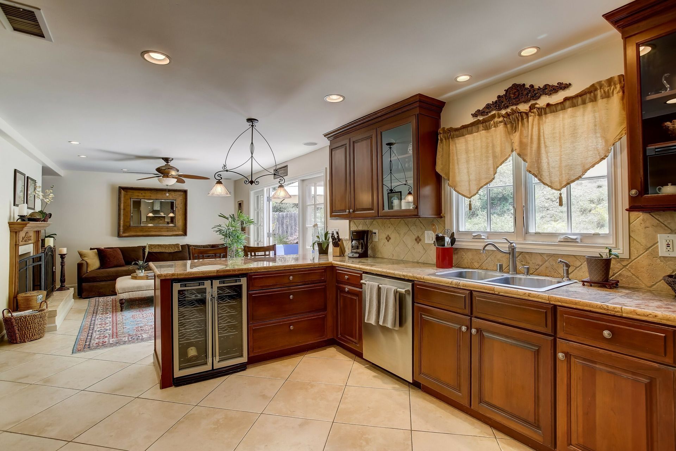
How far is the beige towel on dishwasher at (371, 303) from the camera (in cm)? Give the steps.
Opposite edges: (371, 281), (373, 324)
Real span ≈ 36.4 cm
Span in pixels = √((373 - 371)² + (324 - 281)²) = 43 px
Focal length ≈ 340 px
Depth = focal length × real span / span in pixels = 340 × 36.4 / 43 = 287.8 cm
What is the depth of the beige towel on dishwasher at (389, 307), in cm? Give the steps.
Opposite edges: (388, 285), (388, 327)
Real span ≈ 33.0 cm
Span in pixels = 327 - 285 = 42 px
Depth = focal length × real span / span in pixels = 340 × 33.0 / 42 = 267.1 cm
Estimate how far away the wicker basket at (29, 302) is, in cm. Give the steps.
Opposite edges: (17, 302), (45, 299)
Real span ≈ 33.7 cm
Span in pixels = √((45 - 17)² + (302 - 299)²) = 28 px
Depth = focal length × real span / span in pixels = 340 × 33.7 / 28 = 409.2 cm
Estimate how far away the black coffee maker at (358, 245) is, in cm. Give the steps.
Opposite edges: (358, 229), (358, 258)
Real span ≈ 32.3 cm
Span in pixels = 258 - 229 = 29 px
Depth = focal length × real span / span in pixels = 340 × 32.3 / 29 = 378.7 cm
